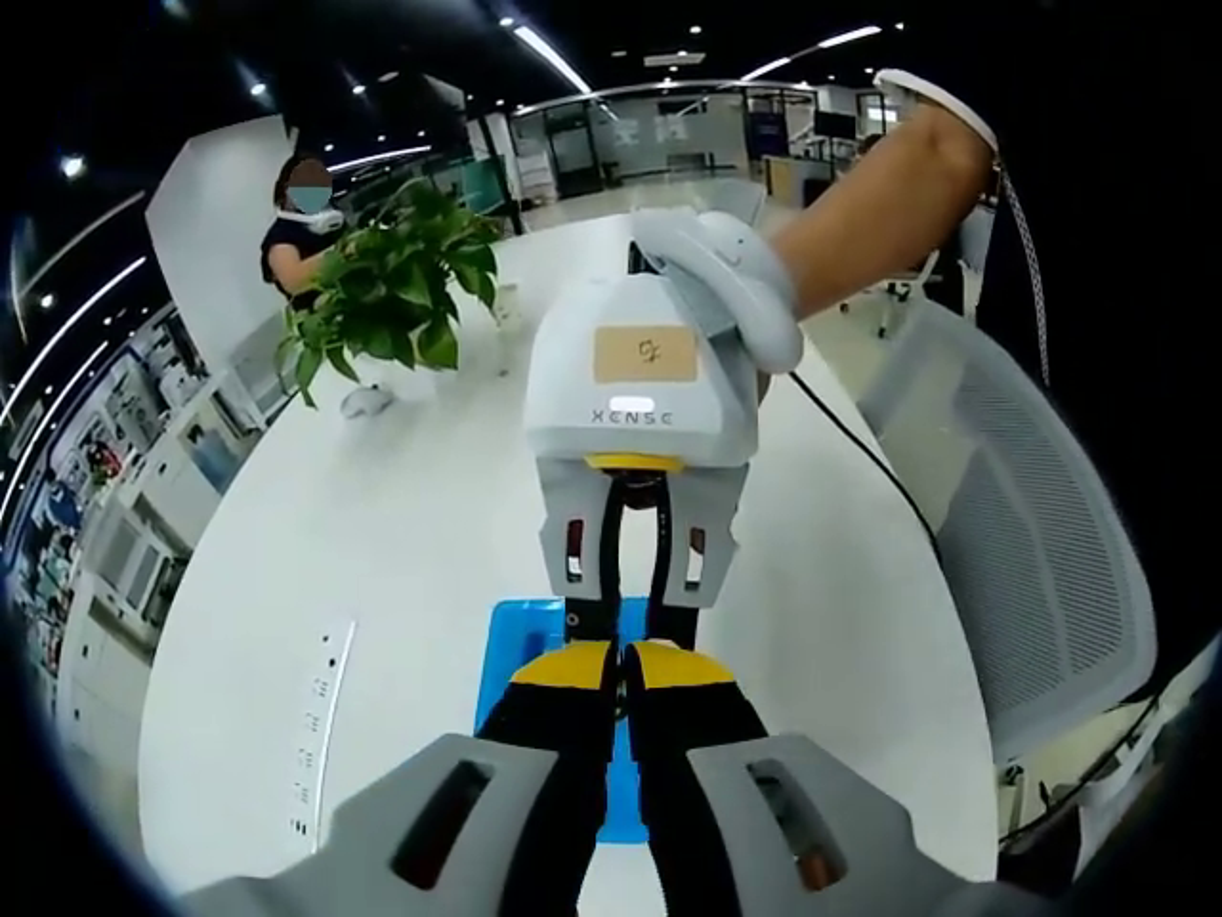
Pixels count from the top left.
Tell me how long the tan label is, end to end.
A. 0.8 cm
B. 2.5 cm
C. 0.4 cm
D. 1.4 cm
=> B
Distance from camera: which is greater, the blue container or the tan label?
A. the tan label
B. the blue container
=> B
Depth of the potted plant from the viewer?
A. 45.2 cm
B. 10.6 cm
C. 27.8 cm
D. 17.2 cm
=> A
